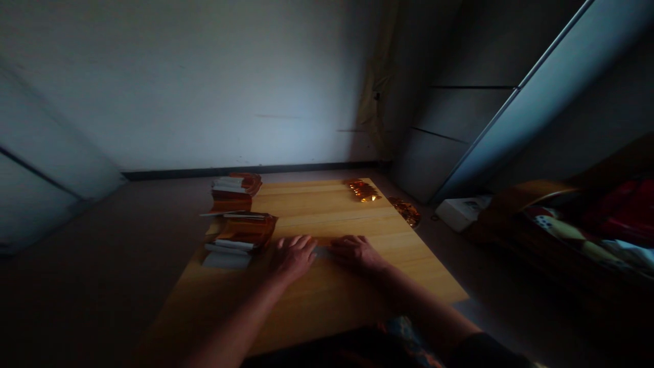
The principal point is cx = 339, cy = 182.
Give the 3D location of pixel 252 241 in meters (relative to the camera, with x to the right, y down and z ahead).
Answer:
(-0.234, 0.212, 0.434)

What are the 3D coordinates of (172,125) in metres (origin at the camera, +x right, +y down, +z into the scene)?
(-1.416, -0.631, 1.363)

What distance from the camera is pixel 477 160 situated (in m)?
1.071

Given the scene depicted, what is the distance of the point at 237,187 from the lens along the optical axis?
530 millimetres

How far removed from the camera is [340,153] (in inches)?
70.69

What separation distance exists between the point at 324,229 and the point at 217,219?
329 millimetres

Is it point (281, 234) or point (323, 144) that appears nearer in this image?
point (281, 234)

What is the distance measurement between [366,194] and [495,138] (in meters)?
0.956

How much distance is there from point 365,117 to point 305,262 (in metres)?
1.551

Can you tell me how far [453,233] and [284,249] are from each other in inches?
46.74

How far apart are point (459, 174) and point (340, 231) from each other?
1106mm

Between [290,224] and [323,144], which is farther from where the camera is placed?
[323,144]

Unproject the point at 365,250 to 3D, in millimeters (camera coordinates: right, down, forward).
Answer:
(62, 217, 382)

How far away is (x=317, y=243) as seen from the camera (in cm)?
43.7

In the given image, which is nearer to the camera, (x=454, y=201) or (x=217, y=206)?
(x=217, y=206)

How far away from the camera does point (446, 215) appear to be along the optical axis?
1.186 meters

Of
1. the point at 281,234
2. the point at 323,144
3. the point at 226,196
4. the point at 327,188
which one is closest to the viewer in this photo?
the point at 281,234

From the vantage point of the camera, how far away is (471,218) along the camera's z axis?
1.062m

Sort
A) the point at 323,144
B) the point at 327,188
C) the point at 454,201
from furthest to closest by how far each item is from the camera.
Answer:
the point at 323,144 → the point at 454,201 → the point at 327,188

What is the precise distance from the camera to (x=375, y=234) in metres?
0.484

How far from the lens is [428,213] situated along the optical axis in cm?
130.9

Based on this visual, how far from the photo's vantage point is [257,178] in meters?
0.630

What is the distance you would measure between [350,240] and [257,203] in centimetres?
37.1
